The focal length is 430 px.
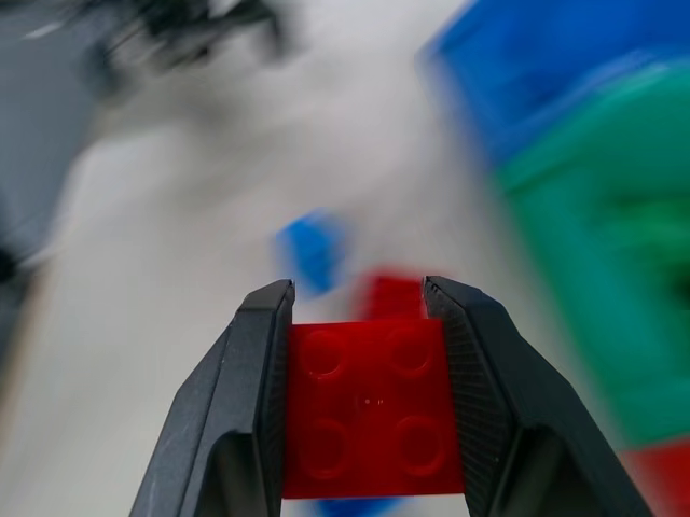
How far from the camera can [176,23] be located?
0.223 m

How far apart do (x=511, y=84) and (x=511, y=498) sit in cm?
27.5

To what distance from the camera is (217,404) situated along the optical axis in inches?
2.39

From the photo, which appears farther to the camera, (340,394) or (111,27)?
(111,27)

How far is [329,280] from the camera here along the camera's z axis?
181 millimetres

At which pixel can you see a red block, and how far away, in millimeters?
[372,407], 77 millimeters

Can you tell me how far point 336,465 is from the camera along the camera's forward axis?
7.4 centimetres

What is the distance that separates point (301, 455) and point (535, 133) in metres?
0.167

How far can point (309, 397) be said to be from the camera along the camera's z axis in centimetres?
7.8

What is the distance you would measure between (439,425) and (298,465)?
0.085 feet

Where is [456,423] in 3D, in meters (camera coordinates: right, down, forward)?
(0.021, 0.030, 0.075)

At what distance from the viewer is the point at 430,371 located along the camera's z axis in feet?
0.262

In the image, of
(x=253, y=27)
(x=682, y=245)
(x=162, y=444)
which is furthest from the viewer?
(x=253, y=27)

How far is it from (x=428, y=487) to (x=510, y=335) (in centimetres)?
3.0

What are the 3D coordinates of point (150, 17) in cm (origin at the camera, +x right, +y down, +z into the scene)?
(-9.8, -12.6, 22.0)

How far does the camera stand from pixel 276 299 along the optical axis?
84 millimetres

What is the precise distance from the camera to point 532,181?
0.585 feet

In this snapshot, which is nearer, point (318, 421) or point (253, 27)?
point (318, 421)
